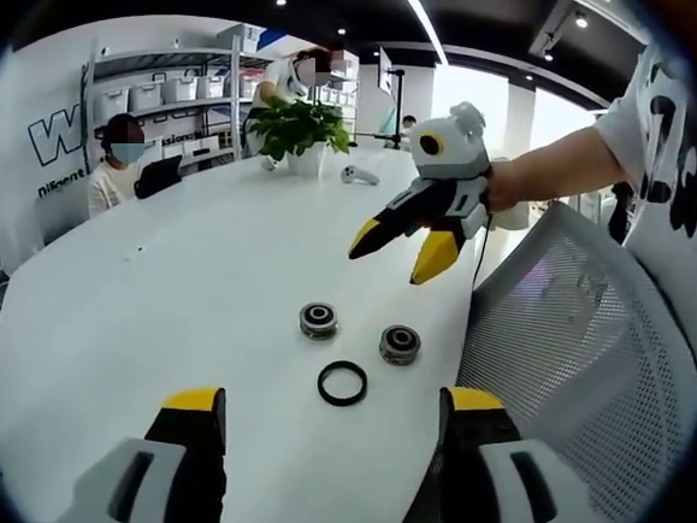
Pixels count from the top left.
- How far from the camera would you say pixel x=417, y=425 is, in centimeters?
- Looks like 18.4 centimeters.
- Estimate, in the real 3D scene, the distance from pixel x=426, y=82 to pixel x=419, y=111. Measure in centimeters.
- Best guess: 73.5 centimeters.
- between pixel x=281, y=269 and pixel x=419, y=111 which is further from camera
- That would be pixel x=419, y=111.
- Are the camera and pixel x=206, y=360 separated by more than 53 centimeters?
- no
- Say how far pixel x=326, y=438 is from pixel x=281, y=269. Measure in centimeters.
- About 25.5 centimeters apart.
